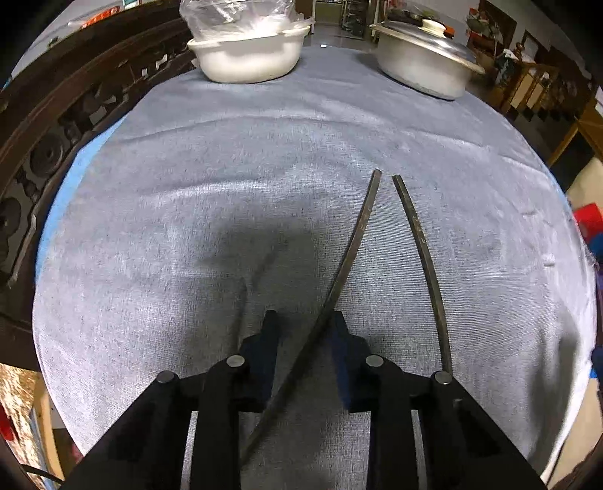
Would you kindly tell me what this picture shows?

A black gripper is over a table covered with a grey cloth, on which lie two thin dark sticks, with a white tub and a lidded metal pot at the far side.

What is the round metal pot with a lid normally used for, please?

Cooking or serving food.

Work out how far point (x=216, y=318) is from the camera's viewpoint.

The distance from the camera to point (x=216, y=318) is 12.6 cm.

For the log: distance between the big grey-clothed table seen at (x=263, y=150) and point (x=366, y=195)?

As the crow flies, the big grey-clothed table seen at (x=263, y=150) to point (x=366, y=195) is 9.6 cm.

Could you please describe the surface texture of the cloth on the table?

The cloth has a fine woven texture with some soft wrinkles.

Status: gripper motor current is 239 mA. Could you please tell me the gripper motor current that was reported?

The reported gripper motor current is 239 mA.

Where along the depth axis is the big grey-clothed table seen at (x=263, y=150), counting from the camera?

The image puts the big grey-clothed table seen at (x=263, y=150) at a depth of 18.4 cm.

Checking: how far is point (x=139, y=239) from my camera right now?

Point (x=139, y=239) sits 14.5 cm from the camera.

